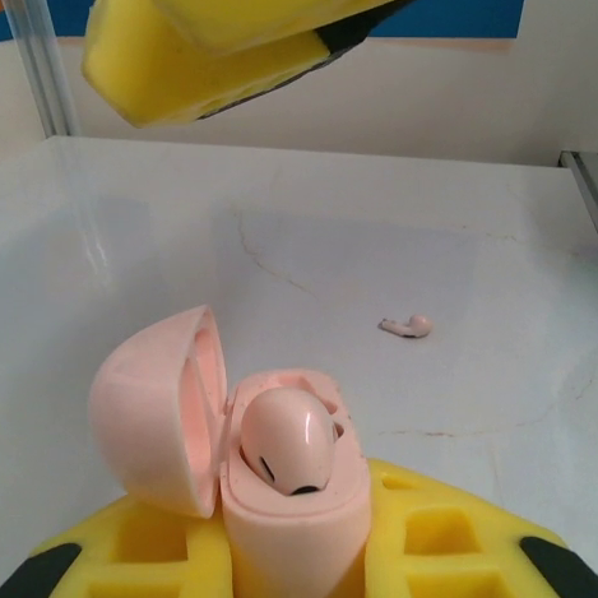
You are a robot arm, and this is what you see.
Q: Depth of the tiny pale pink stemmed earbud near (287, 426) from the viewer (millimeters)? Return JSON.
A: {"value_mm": 70}
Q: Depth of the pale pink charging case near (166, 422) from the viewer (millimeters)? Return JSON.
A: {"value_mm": 63}
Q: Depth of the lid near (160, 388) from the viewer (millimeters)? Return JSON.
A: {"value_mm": 65}
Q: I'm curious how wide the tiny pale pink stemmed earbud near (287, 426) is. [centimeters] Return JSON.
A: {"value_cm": 1.4}
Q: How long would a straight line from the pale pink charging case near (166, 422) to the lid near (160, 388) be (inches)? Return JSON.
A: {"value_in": 0.2}
